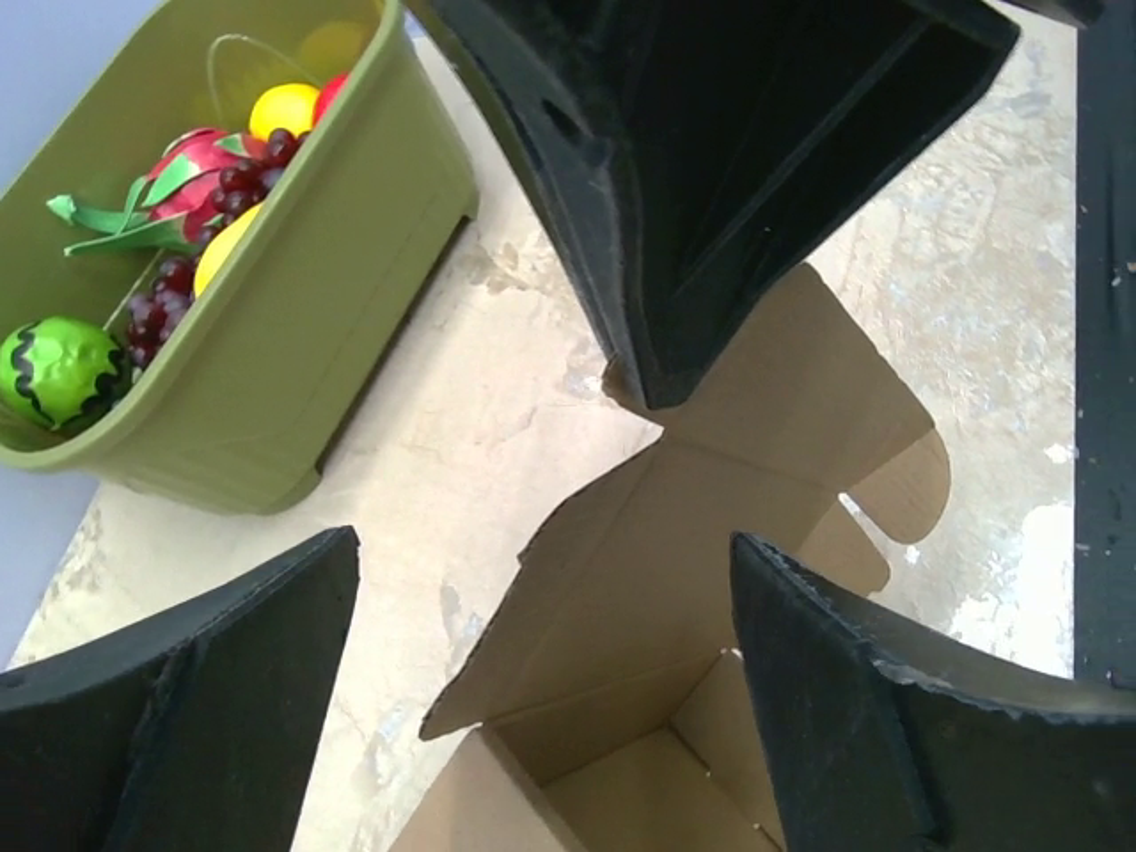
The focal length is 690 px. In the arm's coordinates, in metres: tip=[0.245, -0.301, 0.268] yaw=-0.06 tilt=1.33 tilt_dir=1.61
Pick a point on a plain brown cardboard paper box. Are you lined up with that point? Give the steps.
Plain brown cardboard paper box: pixel (613, 568)
Going straight down, the gripper lands at: (574, 570)
Gap right in the image ≈ 0.004 m
Gap up in the image ≈ 0.005 m
Image right, in the arm's axes = (cos(yaw), sin(yaw)) = (cos(-0.06), sin(-0.06)) = (0.998, -0.060)
Image up, in the arm's axes = (-sin(yaw), cos(yaw)) = (0.060, 0.998)
Move = gap right × image right + gap up × image up = 0.004 × (0.998, -0.060) + 0.005 × (0.060, 0.998) = (0.004, 0.005) m
Goal = tip + move = (0.245, -0.301) + (0.004, 0.005) = (0.249, -0.296) m
Length of the move = √(0.004² + 0.005²) = 0.006 m
Lined up (within 0.02 m)? 0.006 < 0.02, so yes
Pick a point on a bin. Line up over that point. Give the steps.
Bin: pixel (226, 426)
Going straight down, the gripper lands at: (574, 570)
Gap right in the image ≈ -0.267 m
Gap up in the image ≈ 0.145 m
Image right, in the arm's axes = (cos(yaw), sin(yaw)) = (cos(-0.06), sin(-0.06)) = (0.998, -0.060)
Image up, in the arm's axes = (-sin(yaw), cos(yaw)) = (0.060, 0.998)
Move = gap right × image right + gap up × image up = -0.267 × (0.998, -0.060) + 0.145 × (0.060, 0.998) = (-0.258, 0.161) m
Goal = tip + move = (0.245, -0.301) + (-0.258, 0.161) = (-0.013, -0.140) m
Length of the move = √((-0.258)² + 0.161²) = 0.304 m
Lined up before moving (within 0.02 m)? 0.304 ≥ 0.02, so no
